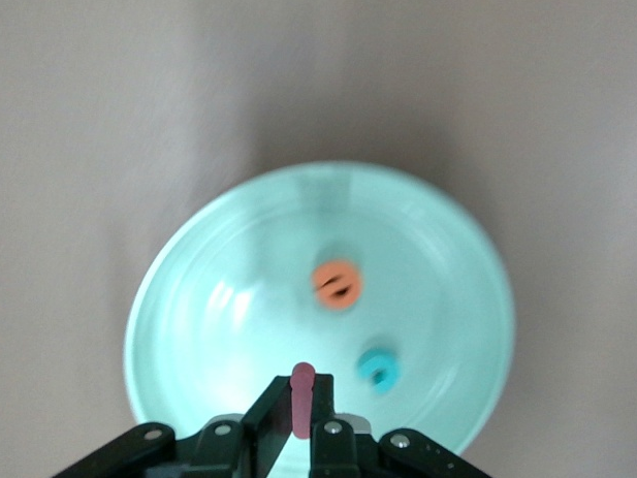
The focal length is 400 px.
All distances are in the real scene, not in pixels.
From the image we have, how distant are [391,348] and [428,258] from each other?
56 mm

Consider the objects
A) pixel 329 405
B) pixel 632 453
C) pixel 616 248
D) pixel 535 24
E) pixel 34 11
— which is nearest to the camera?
pixel 329 405

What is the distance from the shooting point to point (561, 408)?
0.833 ft

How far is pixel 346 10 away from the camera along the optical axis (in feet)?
0.634

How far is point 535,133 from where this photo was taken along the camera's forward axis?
21.7 cm

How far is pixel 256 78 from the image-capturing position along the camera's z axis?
0.194 m

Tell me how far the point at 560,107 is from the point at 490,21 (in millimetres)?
60

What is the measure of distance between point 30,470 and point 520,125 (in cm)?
32.9

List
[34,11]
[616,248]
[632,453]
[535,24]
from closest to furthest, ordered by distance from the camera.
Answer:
[34,11]
[535,24]
[616,248]
[632,453]

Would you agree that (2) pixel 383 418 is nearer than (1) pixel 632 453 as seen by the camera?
Yes

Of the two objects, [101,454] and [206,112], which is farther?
[206,112]

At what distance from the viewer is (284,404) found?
145 millimetres

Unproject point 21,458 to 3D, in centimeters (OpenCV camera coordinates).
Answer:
(-16.3, 12.1, 21.8)

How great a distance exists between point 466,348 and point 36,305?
23.0 cm

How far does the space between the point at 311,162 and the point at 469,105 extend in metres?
0.088

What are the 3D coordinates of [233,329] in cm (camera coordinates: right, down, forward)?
(-4.5, 4.8, 21.1)

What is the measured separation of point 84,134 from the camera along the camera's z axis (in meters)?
0.190

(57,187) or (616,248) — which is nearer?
(57,187)

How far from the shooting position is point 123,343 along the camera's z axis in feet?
0.696

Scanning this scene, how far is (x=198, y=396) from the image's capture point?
0.213 m

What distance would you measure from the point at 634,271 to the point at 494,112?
0.136 m

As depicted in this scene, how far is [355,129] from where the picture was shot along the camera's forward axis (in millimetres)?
204

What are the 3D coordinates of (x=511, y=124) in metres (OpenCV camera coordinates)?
(0.104, -0.062, 0.214)
